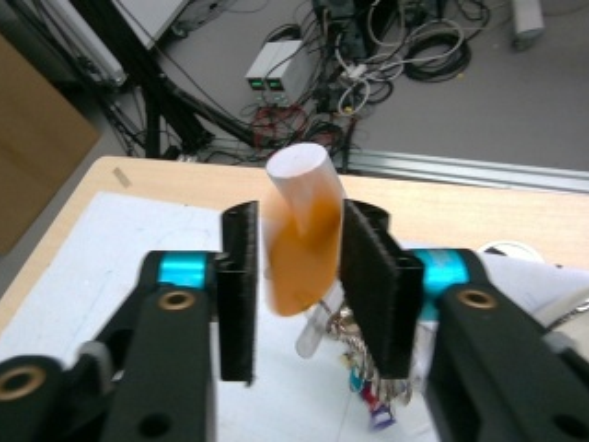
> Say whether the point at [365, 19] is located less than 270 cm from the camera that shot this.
Yes.
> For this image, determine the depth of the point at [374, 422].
31.0 cm.
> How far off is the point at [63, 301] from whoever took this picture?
50.2 cm.
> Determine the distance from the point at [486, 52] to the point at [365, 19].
42.4 cm.
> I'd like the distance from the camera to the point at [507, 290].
33.2 cm.
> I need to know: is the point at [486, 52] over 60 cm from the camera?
Yes.
